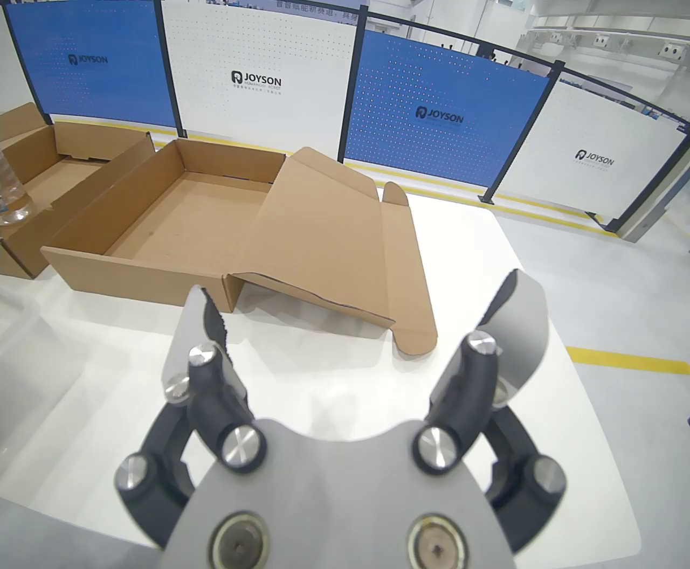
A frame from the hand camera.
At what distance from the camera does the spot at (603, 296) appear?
Approximately 162.1 centimeters.
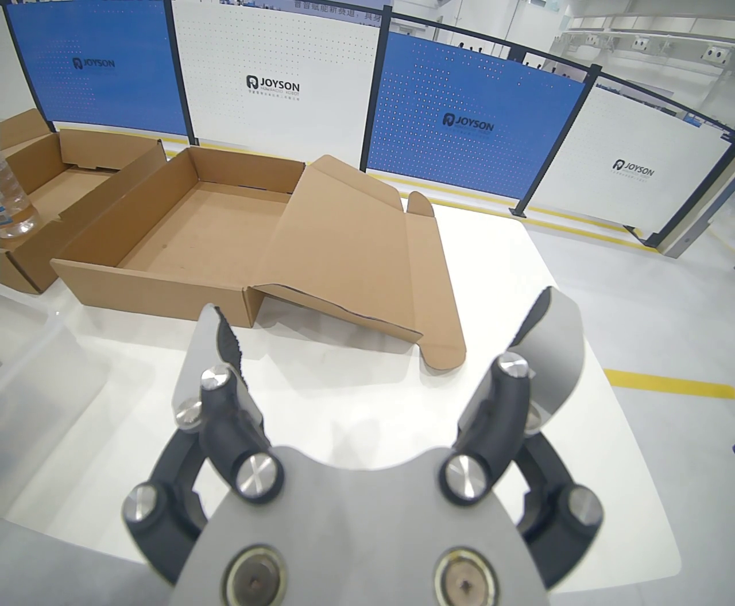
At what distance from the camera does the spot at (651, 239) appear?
Approximately 237.1 centimeters.
